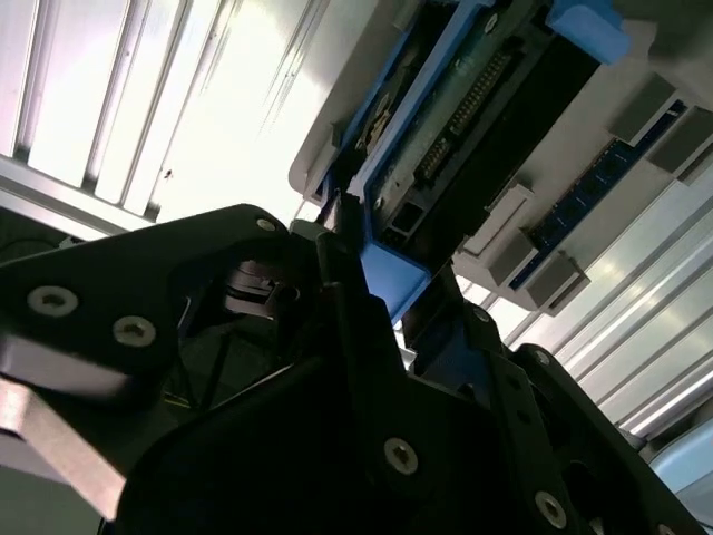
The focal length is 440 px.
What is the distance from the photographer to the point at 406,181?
0.389 feet

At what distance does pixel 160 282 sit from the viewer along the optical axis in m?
0.076

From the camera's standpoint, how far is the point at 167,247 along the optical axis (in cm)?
8.5

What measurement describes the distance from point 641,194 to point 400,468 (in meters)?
0.291

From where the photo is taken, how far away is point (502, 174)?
11.0 centimetres

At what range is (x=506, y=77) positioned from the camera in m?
0.103

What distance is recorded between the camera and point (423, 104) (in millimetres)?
133

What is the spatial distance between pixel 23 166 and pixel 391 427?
30.1 centimetres

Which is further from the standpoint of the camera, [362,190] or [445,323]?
[362,190]

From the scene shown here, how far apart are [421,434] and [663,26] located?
0.419 feet

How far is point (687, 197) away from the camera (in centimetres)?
28.9

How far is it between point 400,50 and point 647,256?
0.233 metres

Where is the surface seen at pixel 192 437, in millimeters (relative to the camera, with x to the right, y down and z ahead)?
(-22, 24, 60)

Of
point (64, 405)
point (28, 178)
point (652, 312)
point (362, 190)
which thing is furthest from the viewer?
point (652, 312)

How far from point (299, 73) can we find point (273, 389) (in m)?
0.214

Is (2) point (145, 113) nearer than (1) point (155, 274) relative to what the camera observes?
No

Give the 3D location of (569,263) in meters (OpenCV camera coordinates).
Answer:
(0.142, -0.001, 0.291)

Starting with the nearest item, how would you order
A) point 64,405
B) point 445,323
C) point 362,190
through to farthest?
point 64,405, point 445,323, point 362,190

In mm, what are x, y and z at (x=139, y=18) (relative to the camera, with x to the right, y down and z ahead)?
(-112, -129, 229)

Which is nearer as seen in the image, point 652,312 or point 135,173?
point 135,173

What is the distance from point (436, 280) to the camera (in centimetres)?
13.3

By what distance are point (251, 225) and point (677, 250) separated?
328mm

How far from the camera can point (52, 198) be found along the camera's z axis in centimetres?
28.0
